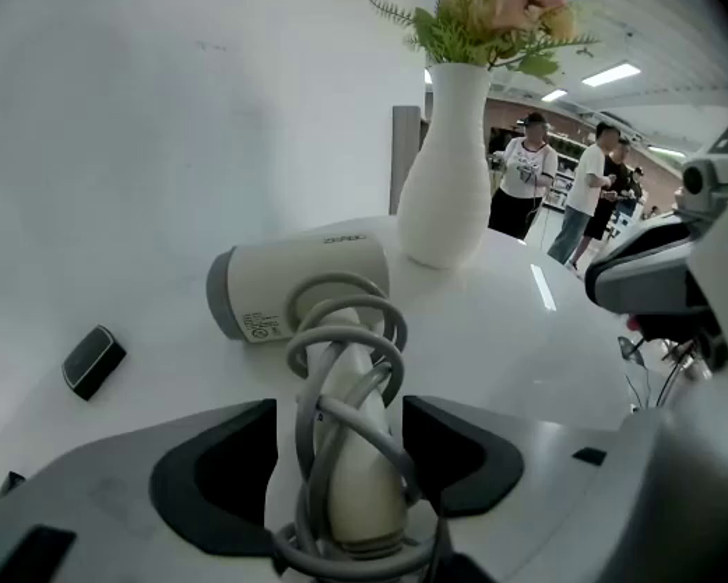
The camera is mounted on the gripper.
Operator: Seen from the camera, which is farther off, the surface at column 421, row 346 or the surface at column 213, row 204?
Robot: surface at column 213, row 204
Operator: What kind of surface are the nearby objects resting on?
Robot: A glossy white tabletop
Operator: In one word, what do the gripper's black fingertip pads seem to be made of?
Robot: Rubber
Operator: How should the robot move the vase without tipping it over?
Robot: Grip it gently around its body and lift it slowly while keeping it upright.
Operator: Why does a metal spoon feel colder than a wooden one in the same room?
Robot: Metal conducts heat away from your hand faster than wood does.
